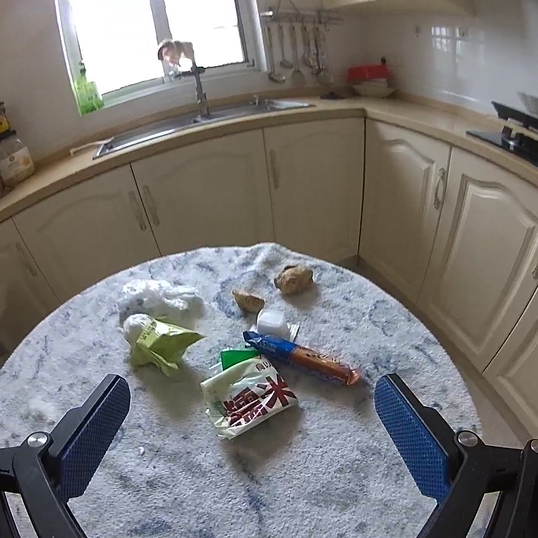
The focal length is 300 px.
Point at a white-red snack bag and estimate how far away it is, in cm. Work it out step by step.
Pixel: (250, 391)
Edges: (207, 414), (281, 376)
Size in the image = √((281 - 207)² + (414 - 376)²) = 83 px
Actual size ≈ 7.0 cm
Distance from the camera = focal length × actual size / size in the image = 300 × 7.0 / 83 = 25.3 cm
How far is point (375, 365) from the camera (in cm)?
25.7
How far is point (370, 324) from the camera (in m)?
0.294
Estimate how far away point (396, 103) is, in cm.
106.7
